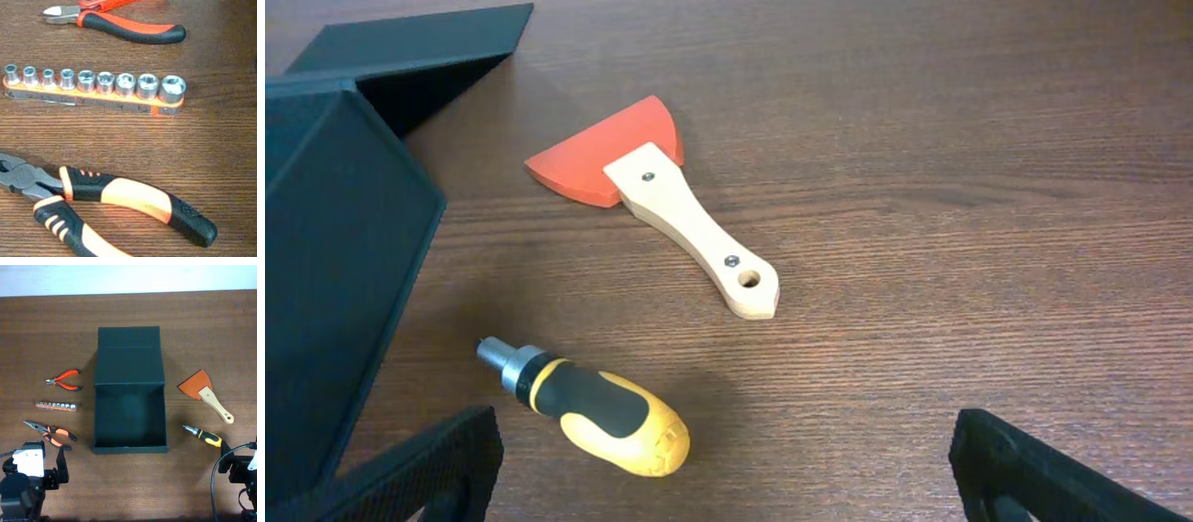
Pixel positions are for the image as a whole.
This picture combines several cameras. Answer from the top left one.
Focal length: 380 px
Operator: Length of the straight line joining the spot at <120, 53> and the pliers at pixel <72, 230>?
[a] 10 centimeters
[b] 15 centimeters
Robot: [b]
Operator: Compare the depth of the pliers at pixel <72, 230> and the spot at <250, 206>. Which is farther?
[a] the spot at <250, 206>
[b] the pliers at pixel <72, 230>
Robot: [a]
Operator: What's the distance from my viewpoint to the spot at <82, 129>?
[a] 25 centimeters
[b] 14 centimeters
Robot: [a]
Operator: If I drew a straight line from the spot at <94, 151> to the spot at <250, 206>, how long would it be?
[a] 14 centimeters
[b] 20 centimeters
[c] 10 centimeters
Robot: [c]
Operator: For this photo, is the spot at <75, 64> or the spot at <100, 152> closer to the camera?
[a] the spot at <75, 64>
[b] the spot at <100, 152>
Robot: [b]
Operator: Report the depth value at the spot at <94, 151>.
[a] 24 centimeters
[b] 11 centimeters
Robot: [a]
